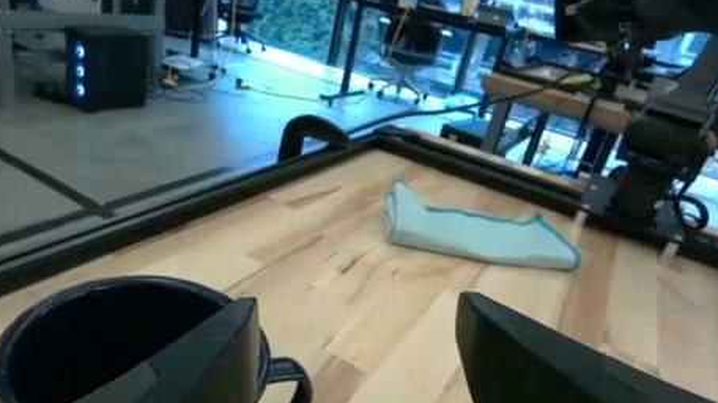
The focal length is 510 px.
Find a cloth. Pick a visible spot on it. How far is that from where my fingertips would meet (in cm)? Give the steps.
Where the fingertips would meet: at (356, 317), depth ≈ 11.0 cm
Cloth: at (452, 232), depth ≈ 54.1 cm
Ahead = object depth - fingertip depth = 54.1 - 11.0 = 43.1 cm
Right of the fingertips ≈ 14.2 cm
Down from the fingertips ≈ -1.5 cm
Straight-line distance = sqrt(ahead^2 + right^2 + down^2) = sqrt(43.1^2 + 14.2^2 + (-1.5)^2) = 45.4 cm
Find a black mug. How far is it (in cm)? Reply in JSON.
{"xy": [103, 325], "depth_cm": 23.5}
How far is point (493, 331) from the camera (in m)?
0.088
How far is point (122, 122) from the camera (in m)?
3.044
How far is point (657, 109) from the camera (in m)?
0.611
